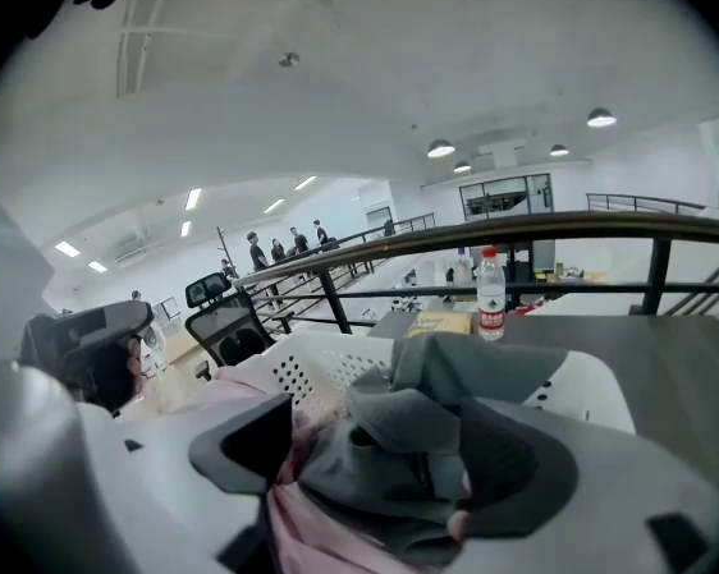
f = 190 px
Range to the spot at (280, 132) in metres? A rough figure will do. Digits only.
2.2
Can you tell how far the spot at (355, 136) is from the camera in metres? A rough figure will do. Digits only.
3.2
Say the depth of the spot at (430, 261). (Unit: metres) A rough figure will do. Digits only.
7.9
From the camera, how far is the spot at (237, 326) in metres? A rough figure will do. Digits only.
1.3
Let me know the depth of the spot at (247, 324). (Unit: metres) A rough figure will do. Digits only.
1.4
In this image, which is closer: the spot at (282, 168) or the spot at (312, 368)?
spot at (312, 368)
